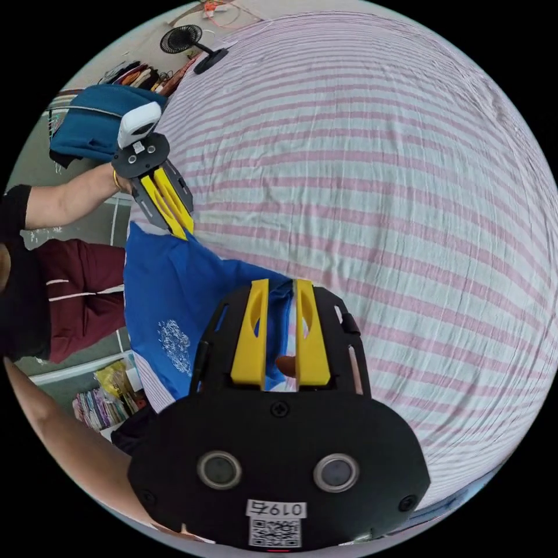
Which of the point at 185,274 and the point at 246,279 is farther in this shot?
the point at 185,274

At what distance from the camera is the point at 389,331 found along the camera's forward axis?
0.178 m

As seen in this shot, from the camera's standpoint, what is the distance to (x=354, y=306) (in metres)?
0.201

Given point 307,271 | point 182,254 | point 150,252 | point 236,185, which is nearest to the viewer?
point 307,271

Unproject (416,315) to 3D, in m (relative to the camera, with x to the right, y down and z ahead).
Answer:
(0.173, 0.042, 0.161)

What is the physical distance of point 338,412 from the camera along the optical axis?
0.141 ft

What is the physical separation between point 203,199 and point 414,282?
41.3cm

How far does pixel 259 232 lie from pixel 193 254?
154mm

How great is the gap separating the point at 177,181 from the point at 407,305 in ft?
1.479

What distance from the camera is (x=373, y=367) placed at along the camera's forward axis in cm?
18.7

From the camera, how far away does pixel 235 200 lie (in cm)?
27.5

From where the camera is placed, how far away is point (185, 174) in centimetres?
33.6

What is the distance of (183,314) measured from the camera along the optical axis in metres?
0.347

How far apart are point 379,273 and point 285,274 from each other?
0.443 ft

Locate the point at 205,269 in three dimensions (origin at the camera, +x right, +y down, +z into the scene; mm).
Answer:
(-143, -24, 294)

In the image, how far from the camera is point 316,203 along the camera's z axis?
21.3 centimetres

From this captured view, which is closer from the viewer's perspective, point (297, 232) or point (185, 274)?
point (297, 232)

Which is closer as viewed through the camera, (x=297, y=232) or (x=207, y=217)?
(x=297, y=232)

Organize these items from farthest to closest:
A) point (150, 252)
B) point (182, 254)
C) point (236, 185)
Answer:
1. point (150, 252)
2. point (182, 254)
3. point (236, 185)

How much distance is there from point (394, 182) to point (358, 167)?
0.176ft

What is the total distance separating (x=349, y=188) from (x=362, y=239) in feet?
0.243

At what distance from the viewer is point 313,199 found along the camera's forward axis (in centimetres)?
21.4

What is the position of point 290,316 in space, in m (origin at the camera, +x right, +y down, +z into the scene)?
(0.016, 0.051, 0.243)
